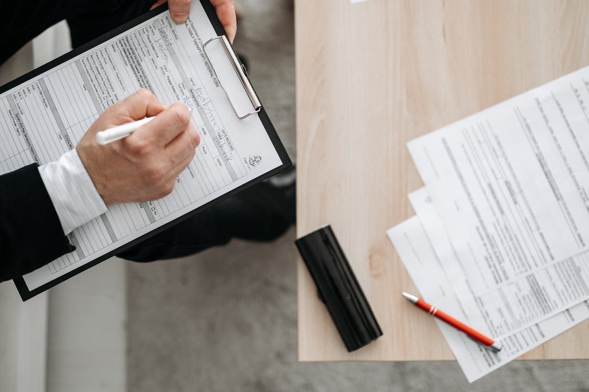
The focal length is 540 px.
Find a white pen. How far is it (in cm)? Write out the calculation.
Pixel: (121, 131)
Edges: (96, 140), (189, 108)
Span in the image = √((189 - 96)² + (140 - 108)²) = 98 px
Actual span ≈ 11.0 cm
Distance = focal length · actual span / span in the image = 540 · 11.0 / 98 = 60.6 cm
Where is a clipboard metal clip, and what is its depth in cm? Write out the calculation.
Pixel: (239, 74)
Edges: (215, 37), (254, 112)
Span in the image = √((254 - 215)² + (112 - 37)²) = 85 px
Actual span ≈ 10.4 cm
Distance = focal length · actual span / span in the image = 540 · 10.4 / 85 = 66.1 cm
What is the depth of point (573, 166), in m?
0.753
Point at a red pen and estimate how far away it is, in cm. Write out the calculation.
Pixel: (453, 323)
Edges: (403, 292), (500, 349)
Span in the image = √((500 - 403)² + (349 - 292)²) = 113 px
Actual span ≈ 15.3 cm
Distance = focal length · actual span / span in the image = 540 · 15.3 / 113 = 73.1 cm
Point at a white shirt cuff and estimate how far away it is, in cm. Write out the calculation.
Pixel: (71, 191)
Edges: (59, 158), (85, 223)
Span in the image = √((85 - 59)² + (223 - 158)²) = 70 px
Actual span ≈ 8.4 cm
Distance = focal length · actual span / span in the image = 540 · 8.4 / 70 = 64.8 cm
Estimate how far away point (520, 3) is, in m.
0.772
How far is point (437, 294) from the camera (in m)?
0.754
